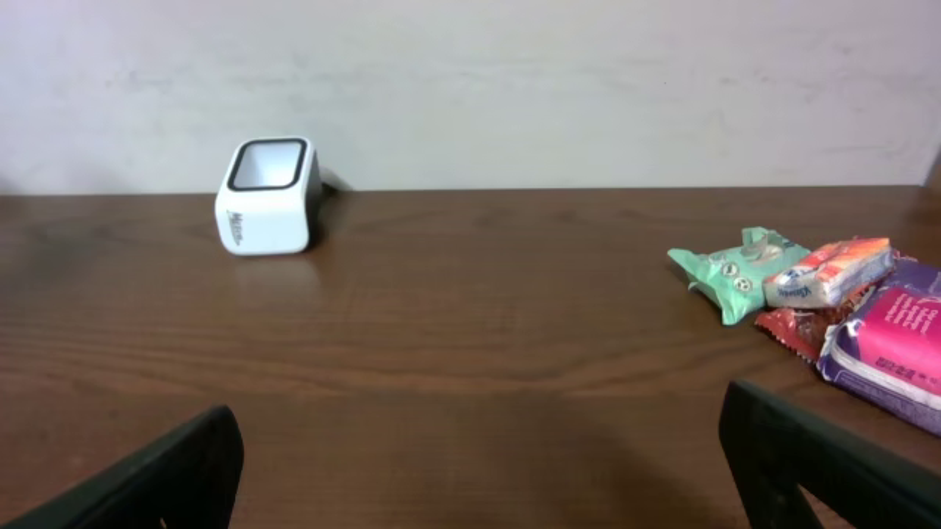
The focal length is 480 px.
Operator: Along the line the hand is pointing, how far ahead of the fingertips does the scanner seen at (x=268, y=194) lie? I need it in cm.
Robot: Approximately 35.9 centimetres.
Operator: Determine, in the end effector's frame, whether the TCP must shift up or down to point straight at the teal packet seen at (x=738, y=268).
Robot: Down.
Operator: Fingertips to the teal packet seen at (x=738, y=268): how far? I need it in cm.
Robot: Approximately 36.2 centimetres.
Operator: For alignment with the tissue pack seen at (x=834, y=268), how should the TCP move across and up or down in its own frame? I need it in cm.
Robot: 25.8 centimetres right, 7.1 centimetres down.
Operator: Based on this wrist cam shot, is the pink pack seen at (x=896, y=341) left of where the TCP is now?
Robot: Nope.
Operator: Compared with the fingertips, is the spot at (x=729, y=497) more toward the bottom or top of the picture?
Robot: Bottom.
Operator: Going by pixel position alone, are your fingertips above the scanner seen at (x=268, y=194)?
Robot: Nope.
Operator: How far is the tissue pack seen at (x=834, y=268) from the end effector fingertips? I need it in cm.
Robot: Approximately 35.3 centimetres.
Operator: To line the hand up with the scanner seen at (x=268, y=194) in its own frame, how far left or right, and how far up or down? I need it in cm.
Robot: 18.8 centimetres left, 5.6 centimetres down.
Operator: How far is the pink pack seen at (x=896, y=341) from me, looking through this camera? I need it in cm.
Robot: Approximately 28.4 centimetres.
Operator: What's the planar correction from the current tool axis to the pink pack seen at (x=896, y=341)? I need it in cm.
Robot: 25.7 centimetres right, 9.0 centimetres down.
